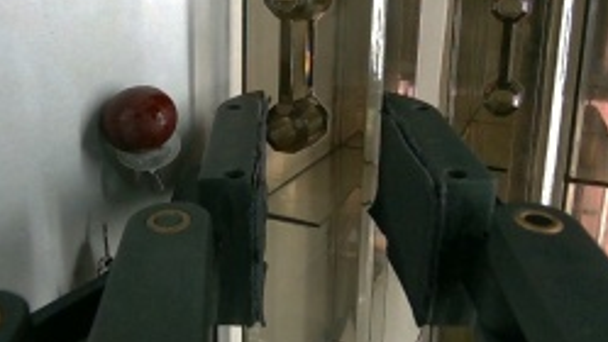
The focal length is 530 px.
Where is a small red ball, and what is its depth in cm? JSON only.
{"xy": [140, 111], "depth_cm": 7.9}
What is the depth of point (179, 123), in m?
0.100
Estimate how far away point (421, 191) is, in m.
0.073
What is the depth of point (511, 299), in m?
0.056
